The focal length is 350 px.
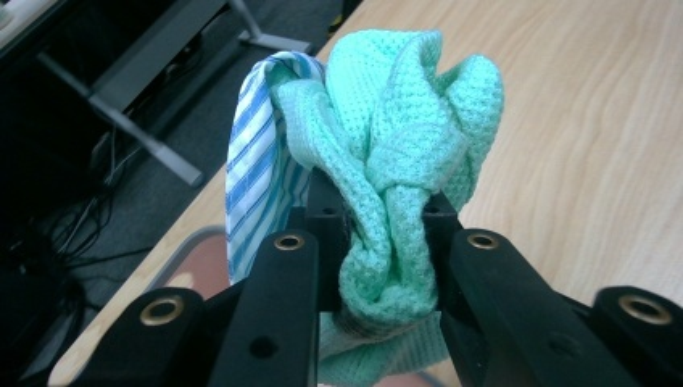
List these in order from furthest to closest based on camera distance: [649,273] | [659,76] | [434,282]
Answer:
[659,76]
[649,273]
[434,282]

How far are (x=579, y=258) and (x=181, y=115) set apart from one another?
5.498 feet

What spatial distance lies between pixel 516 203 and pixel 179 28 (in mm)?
1490

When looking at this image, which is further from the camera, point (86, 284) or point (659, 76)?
point (86, 284)

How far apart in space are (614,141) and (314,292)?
350 millimetres

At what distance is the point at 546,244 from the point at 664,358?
0.860 ft

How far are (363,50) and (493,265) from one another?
81 mm

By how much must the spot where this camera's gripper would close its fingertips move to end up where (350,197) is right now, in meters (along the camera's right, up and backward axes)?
(-0.008, 0.005, 0.022)

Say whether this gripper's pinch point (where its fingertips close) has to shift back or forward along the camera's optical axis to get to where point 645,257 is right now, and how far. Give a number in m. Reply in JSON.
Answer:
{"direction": "forward", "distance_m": 0.144}

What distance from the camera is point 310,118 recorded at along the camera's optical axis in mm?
100

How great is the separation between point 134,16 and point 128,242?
0.900 m

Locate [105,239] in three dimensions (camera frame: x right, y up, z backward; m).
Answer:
(-0.959, -0.191, -1.416)

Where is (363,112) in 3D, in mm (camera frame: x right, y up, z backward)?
(7, 24, -102)

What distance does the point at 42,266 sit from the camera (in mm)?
1340

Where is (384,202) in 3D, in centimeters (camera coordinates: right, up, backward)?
(1.2, -0.2, -9.1)

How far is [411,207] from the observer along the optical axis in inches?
3.38

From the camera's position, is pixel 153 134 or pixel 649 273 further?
pixel 153 134

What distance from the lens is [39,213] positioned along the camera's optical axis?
5.070 ft

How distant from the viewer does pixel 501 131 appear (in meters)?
0.346

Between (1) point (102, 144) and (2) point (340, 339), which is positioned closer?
(2) point (340, 339)

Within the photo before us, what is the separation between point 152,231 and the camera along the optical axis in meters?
1.349

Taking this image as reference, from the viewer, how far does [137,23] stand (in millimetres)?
1399

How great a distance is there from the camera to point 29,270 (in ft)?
4.472

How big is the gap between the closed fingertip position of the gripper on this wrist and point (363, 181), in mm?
24

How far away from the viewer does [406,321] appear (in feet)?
0.272

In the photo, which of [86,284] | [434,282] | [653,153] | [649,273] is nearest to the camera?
[434,282]

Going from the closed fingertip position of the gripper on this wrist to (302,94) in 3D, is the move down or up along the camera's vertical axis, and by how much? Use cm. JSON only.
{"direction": "up", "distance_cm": 3.7}
